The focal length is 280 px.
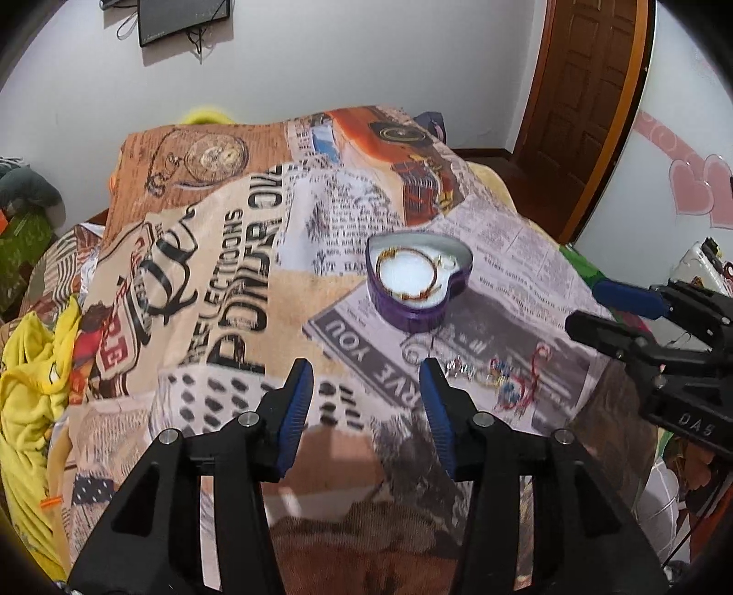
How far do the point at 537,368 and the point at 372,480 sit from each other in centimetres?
15.5

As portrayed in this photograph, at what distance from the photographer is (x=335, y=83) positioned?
106.2cm

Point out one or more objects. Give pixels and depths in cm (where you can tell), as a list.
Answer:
- purple heart-shaped tin (419, 279): 24.2 cm
- red cord (534, 375)
- wooden door (582, 92)
- newspaper-print cloth (228, 256): 26.6 cm

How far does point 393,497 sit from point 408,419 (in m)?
0.061

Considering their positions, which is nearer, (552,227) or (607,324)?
(607,324)

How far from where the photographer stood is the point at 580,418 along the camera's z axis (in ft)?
0.526

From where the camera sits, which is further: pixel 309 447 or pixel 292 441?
pixel 309 447

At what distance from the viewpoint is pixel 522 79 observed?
1329 mm

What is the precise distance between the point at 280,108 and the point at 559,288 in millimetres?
1332

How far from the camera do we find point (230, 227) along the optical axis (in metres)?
0.282

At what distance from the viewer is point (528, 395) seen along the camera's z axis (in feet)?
0.592

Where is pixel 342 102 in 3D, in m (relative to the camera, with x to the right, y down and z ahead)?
(-0.126, -0.958, 1.162)

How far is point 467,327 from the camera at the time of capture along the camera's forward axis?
226 millimetres

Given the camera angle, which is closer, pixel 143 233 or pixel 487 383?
pixel 487 383

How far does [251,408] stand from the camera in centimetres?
15.7

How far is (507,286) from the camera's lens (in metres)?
0.256

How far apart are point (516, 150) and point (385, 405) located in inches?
89.04

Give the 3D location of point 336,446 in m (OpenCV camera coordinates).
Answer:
(-0.018, 0.086, 0.144)
